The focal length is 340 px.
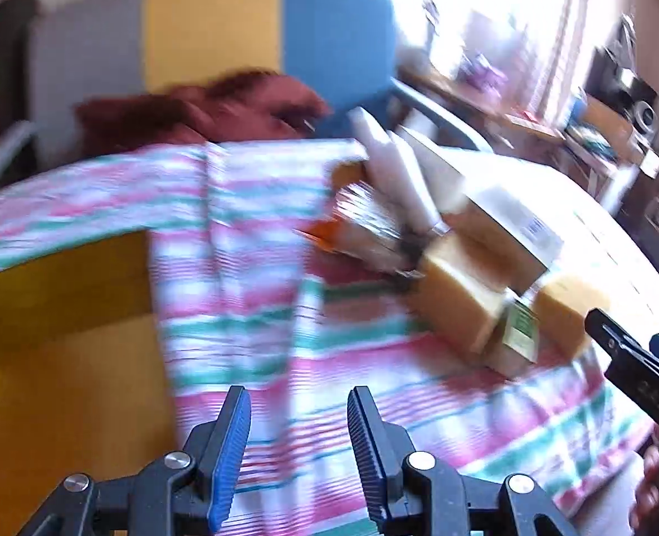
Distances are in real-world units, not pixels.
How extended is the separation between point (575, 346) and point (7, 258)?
23.63 inches

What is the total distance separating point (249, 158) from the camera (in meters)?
0.44

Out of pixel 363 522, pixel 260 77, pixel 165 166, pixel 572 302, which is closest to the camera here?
pixel 363 522

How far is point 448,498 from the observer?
0.06 metres

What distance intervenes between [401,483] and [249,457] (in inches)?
5.62

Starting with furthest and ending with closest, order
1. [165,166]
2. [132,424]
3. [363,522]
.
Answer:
[165,166], [132,424], [363,522]

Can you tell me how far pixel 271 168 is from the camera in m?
0.43

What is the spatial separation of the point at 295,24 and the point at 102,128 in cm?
59.3

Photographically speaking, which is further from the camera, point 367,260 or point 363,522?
point 367,260

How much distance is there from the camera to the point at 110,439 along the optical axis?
17.1 centimetres

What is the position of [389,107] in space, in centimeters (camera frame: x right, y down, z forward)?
(20.2, -52.1, 101.7)

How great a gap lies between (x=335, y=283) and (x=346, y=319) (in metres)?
0.04

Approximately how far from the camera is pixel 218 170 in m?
0.40

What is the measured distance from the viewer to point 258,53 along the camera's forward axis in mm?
798

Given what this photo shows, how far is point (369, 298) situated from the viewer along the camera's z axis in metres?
0.29

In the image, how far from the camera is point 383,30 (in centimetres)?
87.1

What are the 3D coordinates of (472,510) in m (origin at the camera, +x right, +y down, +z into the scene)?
(0.035, 0.055, 0.060)

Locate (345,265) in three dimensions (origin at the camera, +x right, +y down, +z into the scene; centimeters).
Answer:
(1.4, -0.2, 31.3)

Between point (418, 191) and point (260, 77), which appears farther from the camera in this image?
point (260, 77)

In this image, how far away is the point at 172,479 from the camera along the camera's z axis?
6.0cm

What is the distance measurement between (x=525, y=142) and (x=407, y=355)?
135.6 cm

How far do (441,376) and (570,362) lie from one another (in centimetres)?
16.1
